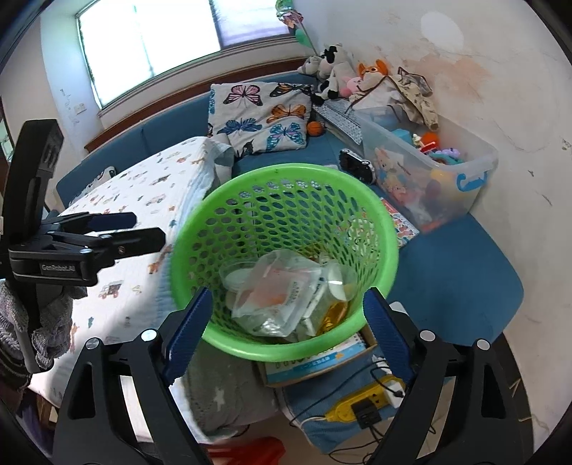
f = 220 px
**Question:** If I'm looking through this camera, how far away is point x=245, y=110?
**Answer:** 104.9 centimetres.

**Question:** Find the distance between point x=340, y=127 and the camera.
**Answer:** Estimated at 93.3 centimetres.

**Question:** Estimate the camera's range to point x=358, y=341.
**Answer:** Its depth is about 35.1 centimetres.

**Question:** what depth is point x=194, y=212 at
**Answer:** Roughly 28.9 centimetres from the viewpoint.

